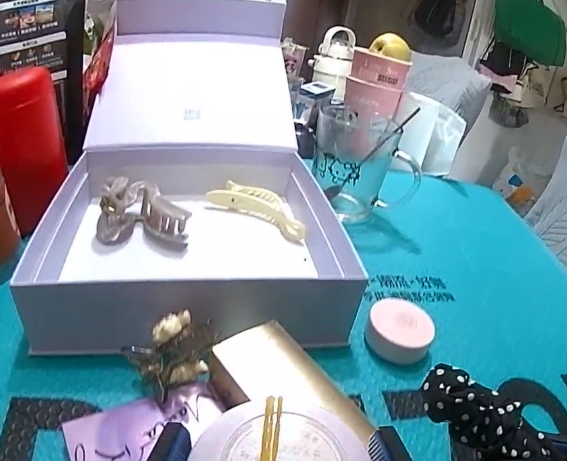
am i right that pixel [419, 64] is further from camera than pixel [510, 60]
Answer yes or no.
=> no
Camera distance of pixel [152, 419]? Use a full sentence.
=> The z-distance from the camera to pixel [152, 419] is 184mm.
How far off is pixel [527, 167] from whoever took this picture? Use a full sentence.
=> The estimated depth of pixel [527, 167] from the camera is 1973mm.
what is distance of pixel [164, 370] to the camera
Use a full sentence.
=> From the lens, pixel [164, 370] is about 195mm away.
Work out how far pixel [510, 60] is from pixel [152, 419]. Use a full sentence.
=> The distance from pixel [510, 60] to pixel [152, 419] is 2205mm.
